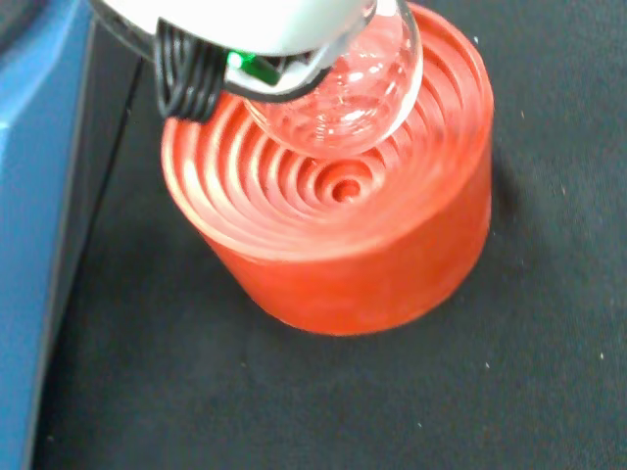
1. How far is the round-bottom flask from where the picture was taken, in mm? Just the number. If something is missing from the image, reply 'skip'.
155
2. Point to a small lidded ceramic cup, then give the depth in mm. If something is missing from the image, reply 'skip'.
skip
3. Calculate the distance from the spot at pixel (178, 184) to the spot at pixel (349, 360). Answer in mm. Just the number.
73
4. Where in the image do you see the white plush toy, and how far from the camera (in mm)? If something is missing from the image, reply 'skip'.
skip
